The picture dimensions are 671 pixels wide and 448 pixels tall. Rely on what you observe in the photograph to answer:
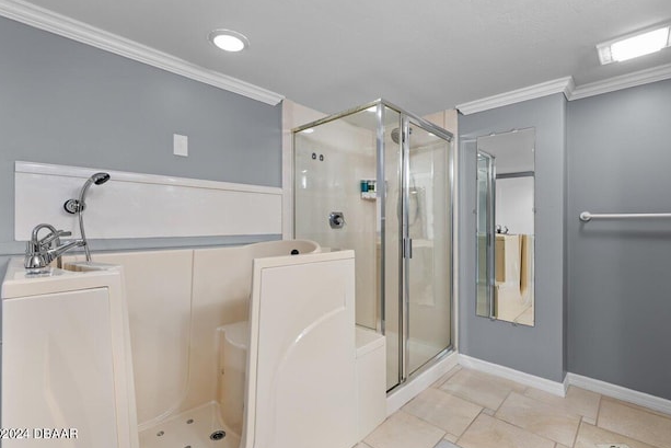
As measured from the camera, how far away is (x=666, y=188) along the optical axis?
192 cm

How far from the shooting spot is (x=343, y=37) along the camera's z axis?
163cm

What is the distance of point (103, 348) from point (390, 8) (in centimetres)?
167

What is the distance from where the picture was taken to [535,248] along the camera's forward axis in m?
2.25

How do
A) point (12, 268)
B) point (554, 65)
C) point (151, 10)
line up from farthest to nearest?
point (554, 65)
point (151, 10)
point (12, 268)

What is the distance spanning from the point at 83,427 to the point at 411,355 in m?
1.85

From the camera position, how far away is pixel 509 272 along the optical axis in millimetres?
2386

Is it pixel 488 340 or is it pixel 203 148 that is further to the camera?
pixel 488 340

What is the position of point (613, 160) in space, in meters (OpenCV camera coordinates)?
(1.86, -0.43, 2.08)

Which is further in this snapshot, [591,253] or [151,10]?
[591,253]

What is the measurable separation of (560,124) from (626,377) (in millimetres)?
1737

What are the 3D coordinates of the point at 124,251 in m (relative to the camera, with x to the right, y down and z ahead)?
(-1.10, 0.14, 1.66)

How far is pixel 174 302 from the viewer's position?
1749 millimetres

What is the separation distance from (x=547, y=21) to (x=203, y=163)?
200 cm

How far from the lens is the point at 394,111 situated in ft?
6.72

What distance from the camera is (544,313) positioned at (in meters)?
2.22

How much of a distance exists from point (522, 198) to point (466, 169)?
0.49m

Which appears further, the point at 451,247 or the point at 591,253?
the point at 451,247

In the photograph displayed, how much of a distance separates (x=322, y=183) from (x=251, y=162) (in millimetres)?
553

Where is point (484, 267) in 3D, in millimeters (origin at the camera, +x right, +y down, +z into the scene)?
(1190, 349, 2501)

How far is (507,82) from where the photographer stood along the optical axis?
214 cm

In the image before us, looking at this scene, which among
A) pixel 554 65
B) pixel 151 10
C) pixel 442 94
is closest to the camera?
pixel 151 10

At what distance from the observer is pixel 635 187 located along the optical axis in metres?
2.01
